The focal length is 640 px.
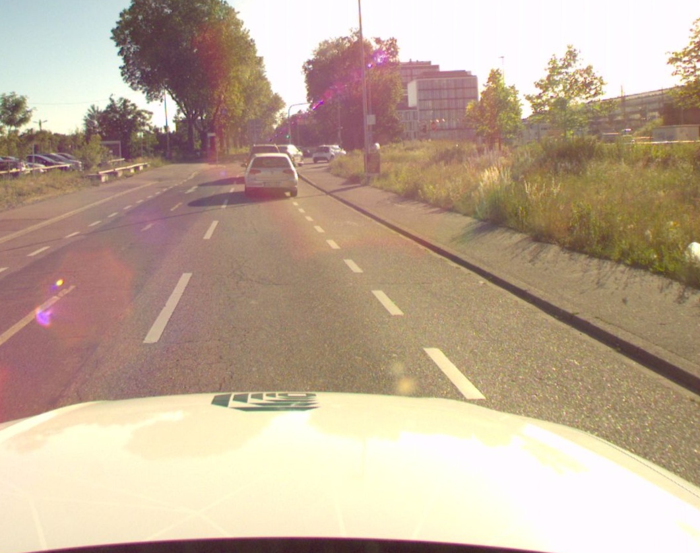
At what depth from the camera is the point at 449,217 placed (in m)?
14.1

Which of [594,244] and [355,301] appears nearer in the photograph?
[355,301]

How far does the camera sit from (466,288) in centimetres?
767

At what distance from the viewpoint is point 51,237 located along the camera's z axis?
12.7 meters

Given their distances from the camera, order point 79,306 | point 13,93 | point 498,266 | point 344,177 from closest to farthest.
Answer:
point 79,306
point 498,266
point 13,93
point 344,177

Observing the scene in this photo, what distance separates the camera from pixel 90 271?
8594 millimetres

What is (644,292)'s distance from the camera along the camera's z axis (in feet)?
23.5

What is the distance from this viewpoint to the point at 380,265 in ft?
29.4

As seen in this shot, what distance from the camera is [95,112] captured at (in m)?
56.8

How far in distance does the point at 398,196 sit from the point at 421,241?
8.85 meters

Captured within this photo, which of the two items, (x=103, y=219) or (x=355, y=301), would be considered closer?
(x=355, y=301)

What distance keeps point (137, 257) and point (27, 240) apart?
175 inches

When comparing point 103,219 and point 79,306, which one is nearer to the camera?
point 79,306

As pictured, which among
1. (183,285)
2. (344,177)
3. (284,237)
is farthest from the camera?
(344,177)

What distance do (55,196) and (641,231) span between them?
20.8 meters

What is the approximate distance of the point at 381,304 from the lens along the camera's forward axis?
6.79 metres

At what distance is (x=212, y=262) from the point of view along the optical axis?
9.00m

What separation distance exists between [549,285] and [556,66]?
79.3 feet

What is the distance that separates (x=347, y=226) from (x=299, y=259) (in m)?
4.18

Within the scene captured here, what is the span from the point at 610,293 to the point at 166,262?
219 inches

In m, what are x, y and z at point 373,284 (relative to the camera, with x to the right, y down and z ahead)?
(0.22, 0.07, 7.69)

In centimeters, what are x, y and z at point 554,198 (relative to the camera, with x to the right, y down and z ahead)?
(376, -151, 1277)

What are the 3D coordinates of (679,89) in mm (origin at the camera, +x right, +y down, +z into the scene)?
(9956, -5767, 20693)
